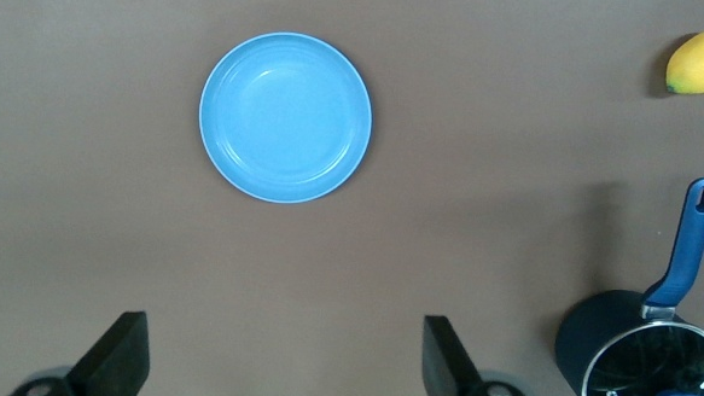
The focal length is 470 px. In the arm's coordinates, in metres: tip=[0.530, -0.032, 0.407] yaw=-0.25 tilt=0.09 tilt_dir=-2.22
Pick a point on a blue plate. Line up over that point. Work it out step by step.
Blue plate: at (284, 105)
Spot straight below the gripper: (320, 139)
Offset right in the picture ≈ -0.041 m
Offset up in the picture ≈ 0.041 m
Picture right, in the arm's axes = (cos(yaw), sin(yaw)) = (cos(-0.25), sin(-0.25)) = (0.969, -0.247)
Picture up, in the arm's axes = (-sin(yaw), cos(yaw)) = (0.247, 0.969)
Move = offset right * picture right + offset up * picture up = -0.041 * (0.969, -0.247) + 0.041 * (0.247, 0.969) = (-0.030, 0.050) m
New position = tip + move = (0.530, -0.032) + (-0.030, 0.050) = (0.500, 0.018) m
Distance to move = sqrt((-0.030)^2 + 0.050^2) = 0.058 m
Lined up before the move (within 0.02 m)? 0.058 >= 0.02, so no
